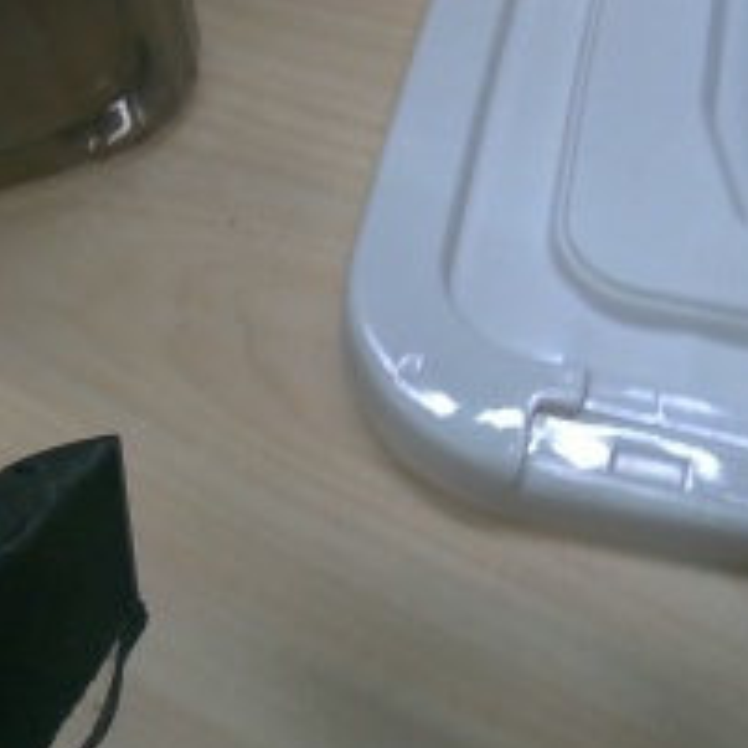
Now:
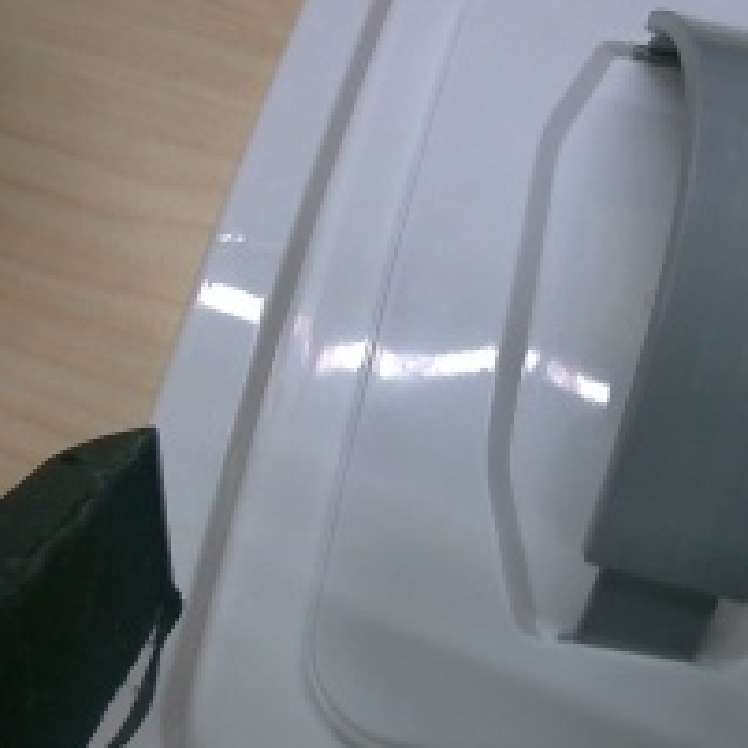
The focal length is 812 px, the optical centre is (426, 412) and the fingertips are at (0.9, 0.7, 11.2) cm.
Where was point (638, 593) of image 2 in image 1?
out of view
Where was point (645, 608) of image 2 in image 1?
out of view
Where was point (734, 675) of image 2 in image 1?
out of view
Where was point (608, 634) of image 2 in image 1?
out of view
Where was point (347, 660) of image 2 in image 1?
[596, 209]
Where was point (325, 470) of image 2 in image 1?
[563, 80]
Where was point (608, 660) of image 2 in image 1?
out of view
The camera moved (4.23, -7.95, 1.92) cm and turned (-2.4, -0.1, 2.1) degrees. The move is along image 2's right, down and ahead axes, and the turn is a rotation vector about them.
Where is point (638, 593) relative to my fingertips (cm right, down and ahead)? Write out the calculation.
Same point in image 1: out of view, so can't triangulate
Depth by eye ≈ 12.1 cm
Right of the camera = (x − centre x) × depth ÷ focal length = (638 − 426) × 12.1 ÷ 812 = 3.2 cm
Down from the camera = (y − centre y) × depth ÷ focal length = (593 − 412) × 12.1 ÷ 812 = 2.7 cm
Offset = (right, down, depth) − fingertips = (3.2, 2.7, 12.1) − (0.9, 0.7, 11.2) = (2.3, 2.0, 0.9) cm
Would the fingertips close on that exact spot? no
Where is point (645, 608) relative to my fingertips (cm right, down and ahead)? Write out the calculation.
Same point in image 1: out of view, so can't triangulate
Depth by eye ≈ 12.2 cm
Right of the camera = (x − centre x) × depth ÷ focal length = (645 − 426) × 12.2 ÷ 812 = 3.3 cm
Down from the camera = (y − centre y) × depth ÷ focal length = (608 − 412) × 12.2 ÷ 812 = 2.9 cm
Offset = (right, down, depth) − fingertips = (3.3, 2.9, 12.2) − (0.9, 0.7, 11.2) = (2.4, 2.2, 1.0) cm
Would the fingertips close on that exact spot? no
